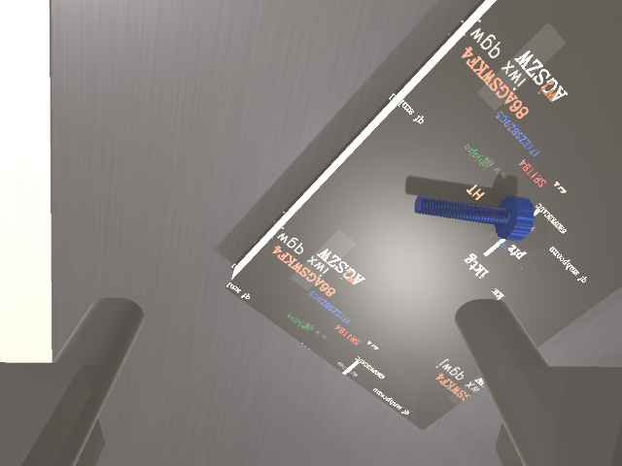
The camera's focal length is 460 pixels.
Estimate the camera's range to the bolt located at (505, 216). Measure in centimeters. About 20 centimeters.
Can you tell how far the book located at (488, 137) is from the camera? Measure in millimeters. About 199 millimeters.
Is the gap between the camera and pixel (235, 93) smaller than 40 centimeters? Yes.
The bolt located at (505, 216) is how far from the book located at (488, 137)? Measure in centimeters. About 3 centimeters.
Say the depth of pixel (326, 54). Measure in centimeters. About 20 centimeters.
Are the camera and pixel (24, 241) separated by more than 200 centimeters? No.
